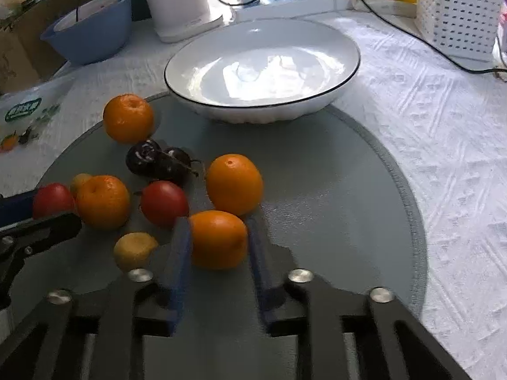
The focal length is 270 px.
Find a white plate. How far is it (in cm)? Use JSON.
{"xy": [275, 68], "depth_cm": 24.8}
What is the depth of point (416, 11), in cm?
27.1
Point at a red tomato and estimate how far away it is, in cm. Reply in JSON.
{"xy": [162, 202], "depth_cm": 15.1}
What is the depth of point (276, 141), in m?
0.193
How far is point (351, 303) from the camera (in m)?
0.064
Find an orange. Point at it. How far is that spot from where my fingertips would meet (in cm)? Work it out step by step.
Where the fingertips would meet: at (221, 228), depth ≈ 12.9 cm
Orange: at (233, 180), depth ≈ 14.4 cm
Forward = object depth − fingertip depth = 14.4 − 12.9 = 1.5 cm
Right of the fingertips ≈ 0.7 cm
Down from the fingertips ≈ -2.2 cm
Distance = √(forward² + right² + down²) = √(1.5² + 0.7² + (-2.2)²) = 2.8 cm
